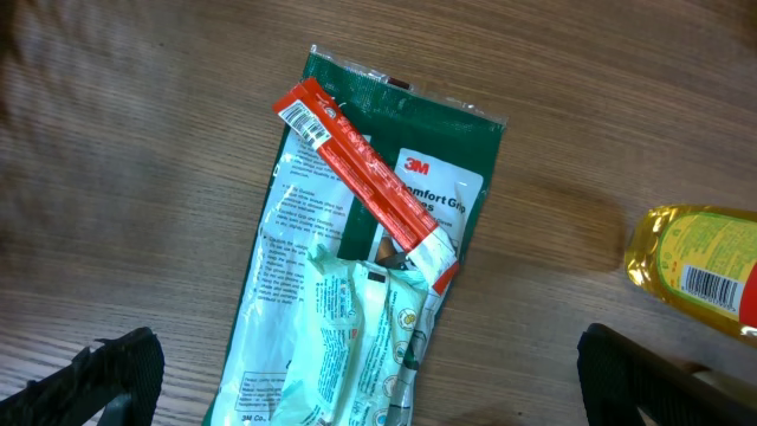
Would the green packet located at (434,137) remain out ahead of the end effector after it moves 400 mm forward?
No.

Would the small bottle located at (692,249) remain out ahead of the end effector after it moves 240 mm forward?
No.

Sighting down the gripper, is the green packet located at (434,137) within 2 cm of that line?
No.

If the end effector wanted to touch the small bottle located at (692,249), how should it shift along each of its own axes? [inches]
6.9 in right; 1.5 in down; 4.4 in forward.

